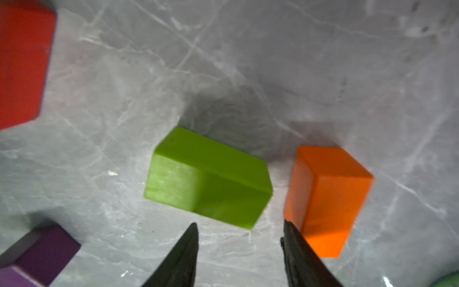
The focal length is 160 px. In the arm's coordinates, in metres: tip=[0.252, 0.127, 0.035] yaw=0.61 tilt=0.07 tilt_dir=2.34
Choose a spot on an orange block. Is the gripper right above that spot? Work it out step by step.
Orange block: pixel (330, 183)
Going straight down, the gripper lands at: (234, 197)
Gap right in the image ≈ 0.048 m
Gap up in the image ≈ 0.034 m
Image right, in the arm's axes = (cos(yaw), sin(yaw)) = (cos(0.61), sin(0.61)) = (0.820, 0.573)
Image up, in the arm's axes = (-sin(yaw), cos(yaw)) = (-0.573, 0.820)
Move = gap right · image right + gap up · image up = 0.048 · (0.820, 0.573) + 0.034 · (-0.573, 0.820) = (0.020, 0.055) m
Target = tip + move = (0.252, 0.127) + (0.020, 0.055) = (0.272, 0.182) m
Distance to move = √(0.020² + 0.055²) = 0.059 m
Lined up (within 0.02 m)? 0.059 ≥ 0.02, so no
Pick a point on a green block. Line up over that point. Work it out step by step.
Green block: pixel (206, 178)
Going straight down, the gripper lands at: (234, 197)
Gap right in the image ≈ -0.014 m
Gap up in the image ≈ 0.036 m
Image right, in the arm's axes = (cos(yaw), sin(yaw)) = (cos(0.61), sin(0.61)) = (0.820, 0.573)
Image up, in the arm's axes = (-sin(yaw), cos(yaw)) = (-0.573, 0.820)
Move = gap right · image right + gap up · image up = -0.014 · (0.820, 0.573) + 0.036 · (-0.573, 0.820) = (-0.032, 0.021) m
Target = tip + move = (0.252, 0.127) + (-0.032, 0.021) = (0.220, 0.148) m
Distance to move = √((-0.032)² + 0.021²) = 0.038 m
Lined up before the move (within 0.02 m)? 0.038 ≥ 0.02, so no
